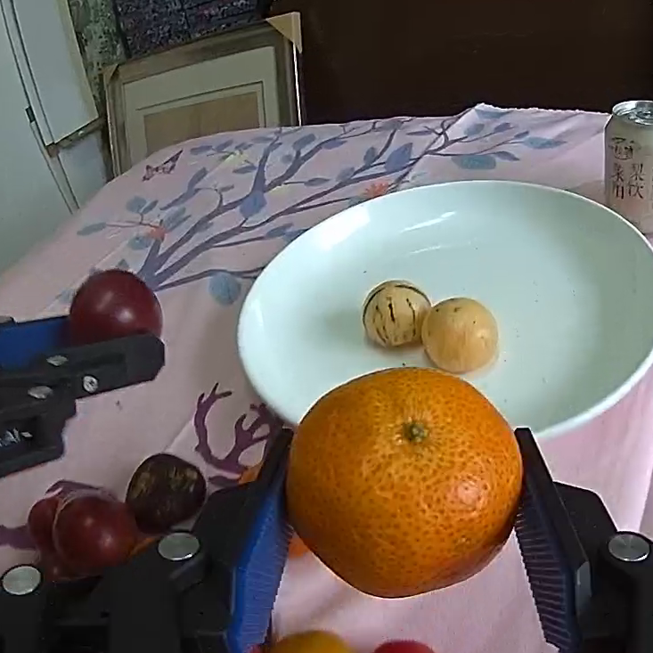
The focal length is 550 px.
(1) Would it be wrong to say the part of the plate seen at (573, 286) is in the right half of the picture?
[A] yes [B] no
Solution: B
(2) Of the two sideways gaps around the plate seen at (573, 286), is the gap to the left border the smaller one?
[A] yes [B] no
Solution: B
